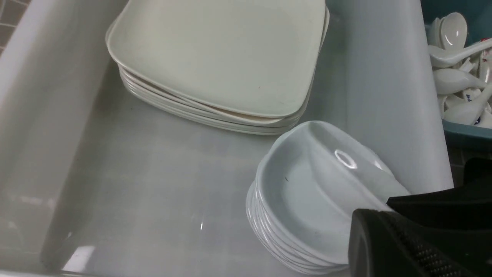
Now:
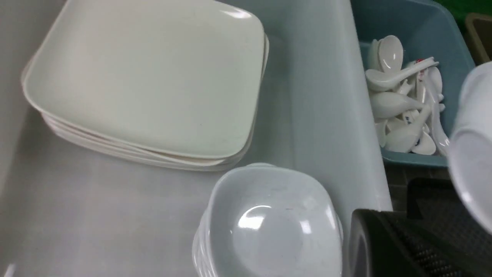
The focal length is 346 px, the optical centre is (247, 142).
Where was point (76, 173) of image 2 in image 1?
[144, 129]
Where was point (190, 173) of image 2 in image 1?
[246, 137]
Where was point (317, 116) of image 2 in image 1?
[374, 87]
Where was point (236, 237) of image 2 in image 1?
[291, 188]
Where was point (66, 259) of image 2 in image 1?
[133, 202]
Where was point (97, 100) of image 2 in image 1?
[166, 61]
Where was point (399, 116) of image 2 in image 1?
[459, 93]
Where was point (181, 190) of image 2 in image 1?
[236, 152]
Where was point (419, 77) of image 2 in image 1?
[483, 57]
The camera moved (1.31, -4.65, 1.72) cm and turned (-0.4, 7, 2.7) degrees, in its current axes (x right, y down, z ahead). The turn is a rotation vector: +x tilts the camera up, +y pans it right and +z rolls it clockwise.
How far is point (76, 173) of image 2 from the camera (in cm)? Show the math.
In image 1: (144, 129)
Lens distortion: small
Without the rotation = (144, 129) rotated by (0.4, -7, -2.7) degrees = (95, 132)
Disparity in y = 132 - 173 = -41 px
Pixels from centre = 132 - 142 = -10 px
Depth = (focal length * move down - pixels from centre * move ahead) / disparity = (346 * (-4.65) - (-10) * 1.72) / (-41) = (-1608.9 - (-17.2)) / (-41) = -1591.7 / (-41) = 38.8 cm
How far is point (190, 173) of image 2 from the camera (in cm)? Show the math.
In image 1: (246, 137)
Lens distortion: small
Without the rotation = (246, 137) rotated by (0.4, -7, -2.7) degrees = (203, 136)
Disparity in y = 136 - 173 = -37 px
Pixels from centre = 136 - 142 = -6 px
Depth = (focal length * move down - pixels from centre * move ahead) / disparity = (346 * (-4.65) - (-6) * 1.72) / (-37) = (-1608.9 - (-10.32)) / (-37) = -1598.58 / (-37) = 43.2 cm
